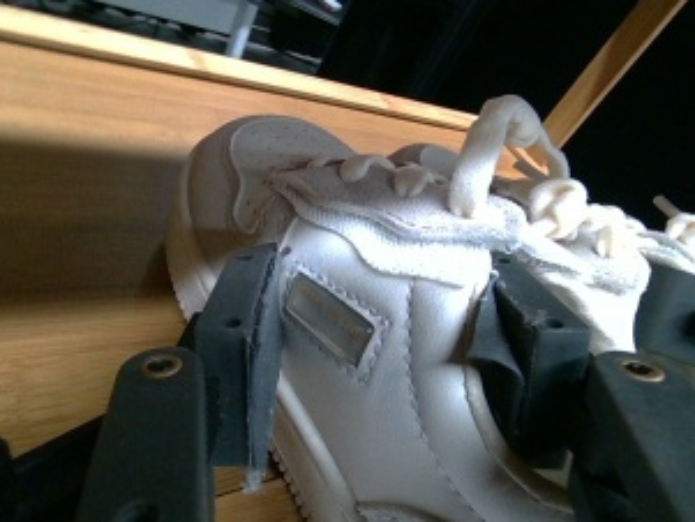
lens-to-spot at (208, 174) distance (inches) ... 5
the spot at (61, 384) depth estimate (inches) ... 4
the spot at (668, 56) camera range (inches) ... 39
distance the spot at (649, 135) to the spot at (329, 356) (inches) ... 45
the spot at (649, 135) vs the spot at (329, 356) nearer ... spot at (329, 356)
d(the spot at (208, 174), the spot at (165, 128)) (inches) ... 3
the spot at (262, 259)/the spot at (165, 128) farther from lens ... spot at (165, 128)
